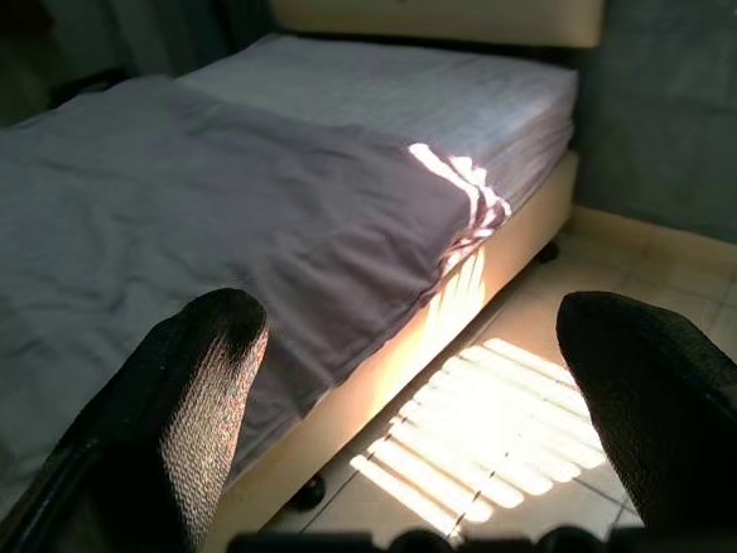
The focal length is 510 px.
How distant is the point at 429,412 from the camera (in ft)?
3.212

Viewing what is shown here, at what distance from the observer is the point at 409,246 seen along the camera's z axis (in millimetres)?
667

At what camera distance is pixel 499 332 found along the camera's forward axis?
43.53 inches

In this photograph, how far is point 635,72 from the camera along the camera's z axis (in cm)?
104.7

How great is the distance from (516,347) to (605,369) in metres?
1.034

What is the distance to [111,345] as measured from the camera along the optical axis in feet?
1.794

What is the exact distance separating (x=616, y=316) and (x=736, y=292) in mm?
1279

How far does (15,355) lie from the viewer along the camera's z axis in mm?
557

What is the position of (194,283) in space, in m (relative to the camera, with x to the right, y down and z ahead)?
(-0.203, 0.009, 0.604)

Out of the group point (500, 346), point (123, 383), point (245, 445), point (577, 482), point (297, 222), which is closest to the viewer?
point (123, 383)

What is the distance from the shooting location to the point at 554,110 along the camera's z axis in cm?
98.4

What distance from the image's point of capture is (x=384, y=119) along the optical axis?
3.130 feet

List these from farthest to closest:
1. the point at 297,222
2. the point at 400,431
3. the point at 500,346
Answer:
the point at 500,346 > the point at 400,431 > the point at 297,222

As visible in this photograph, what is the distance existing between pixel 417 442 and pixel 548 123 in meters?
0.650

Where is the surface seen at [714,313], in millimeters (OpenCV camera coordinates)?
(728, 78, 1066)

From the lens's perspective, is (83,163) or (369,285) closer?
(369,285)

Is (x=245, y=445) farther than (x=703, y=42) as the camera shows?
No

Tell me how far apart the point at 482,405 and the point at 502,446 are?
91mm

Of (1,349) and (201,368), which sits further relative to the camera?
(1,349)

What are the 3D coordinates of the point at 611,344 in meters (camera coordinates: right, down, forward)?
(0.040, 0.011, 0.084)

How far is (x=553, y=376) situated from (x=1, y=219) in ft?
3.331

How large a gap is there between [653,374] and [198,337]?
66 millimetres

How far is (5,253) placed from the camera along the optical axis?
2.510 feet
